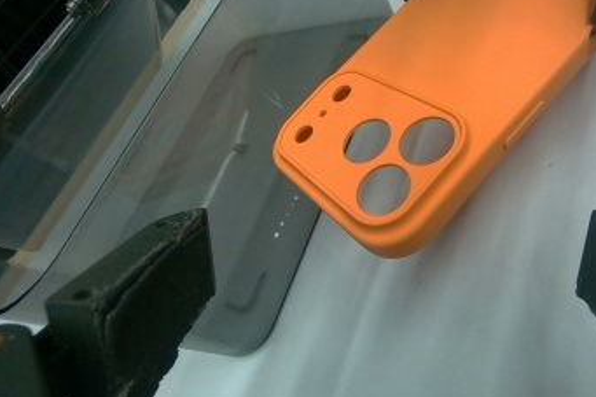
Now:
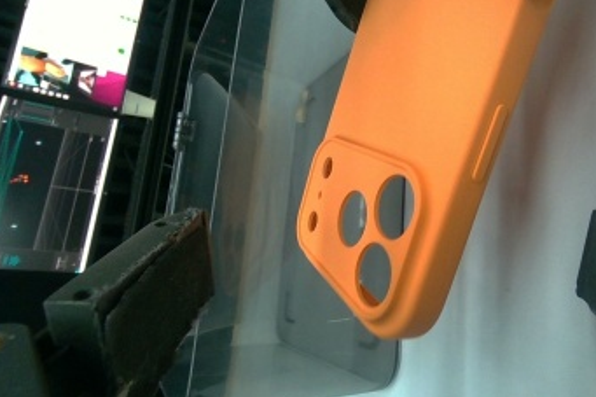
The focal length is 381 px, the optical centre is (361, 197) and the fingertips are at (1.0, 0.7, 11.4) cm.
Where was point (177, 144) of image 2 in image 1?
[74, 7]
